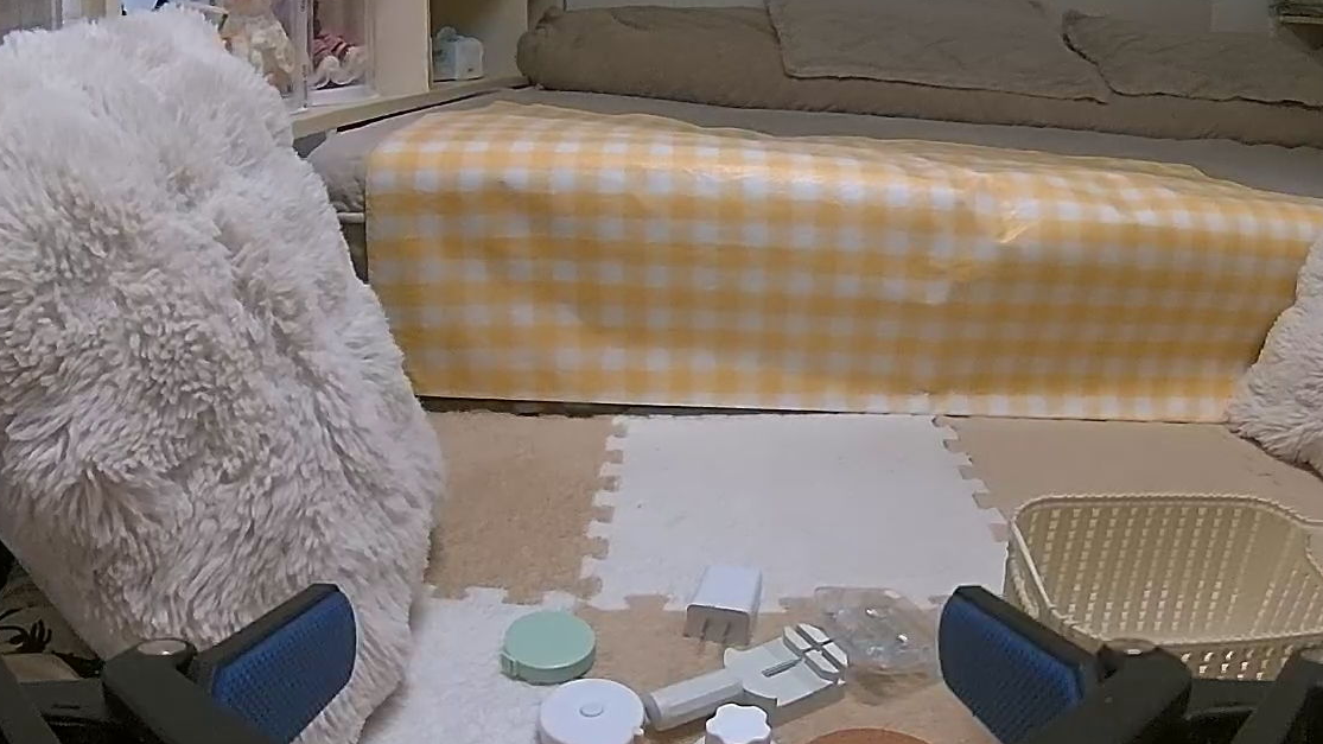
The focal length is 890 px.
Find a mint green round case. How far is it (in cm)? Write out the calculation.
Location: (546, 646)
Edges: (503, 645), (595, 650)
Apparent span = √((595 - 503)² + (650 - 645)²) = 92 px
True span ≈ 5.0 cm
Depth = focal length × true span / apparent span = 890 × 5.0 / 92 = 48.4 cm
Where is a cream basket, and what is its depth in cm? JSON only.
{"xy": [1190, 590], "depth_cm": 43.9}
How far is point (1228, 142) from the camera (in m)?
1.666
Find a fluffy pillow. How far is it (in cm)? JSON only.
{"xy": [116, 353], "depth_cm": 29.3}
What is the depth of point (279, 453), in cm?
37.1
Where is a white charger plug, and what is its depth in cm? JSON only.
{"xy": [724, 602], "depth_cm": 48.5}
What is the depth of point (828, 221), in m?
0.706
